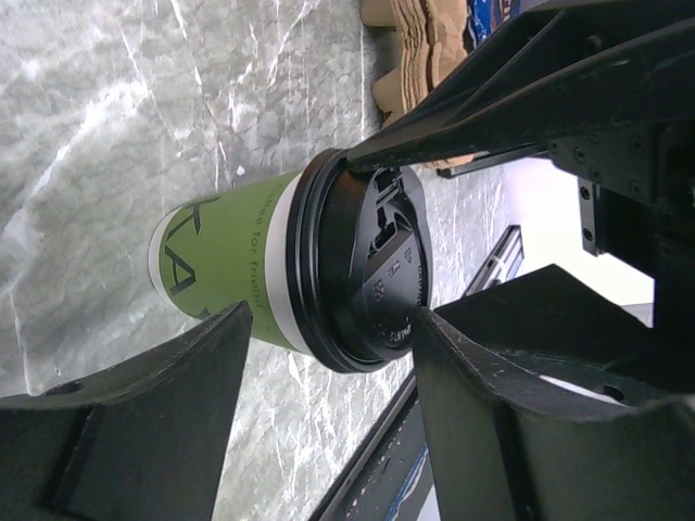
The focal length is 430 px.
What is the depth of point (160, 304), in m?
0.218
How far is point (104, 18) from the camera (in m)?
0.193
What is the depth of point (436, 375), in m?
0.111
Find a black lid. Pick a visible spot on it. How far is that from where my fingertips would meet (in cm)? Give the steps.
Where the fingertips would meet: pixel (329, 313), depth: about 14.9 cm
Black lid: pixel (363, 246), depth: about 14.6 cm
Forward = object depth - fingertip depth = 14.6 - 14.9 = -0.3 cm
Right of the fingertips: about 1.2 cm
Down from the fingertips: about -2.3 cm
Straight-line distance = sqrt(forward^2 + right^2 + down^2) = sqrt((-0.3)^2 + 1.2^2 + (-2.3)^2) = 2.6 cm
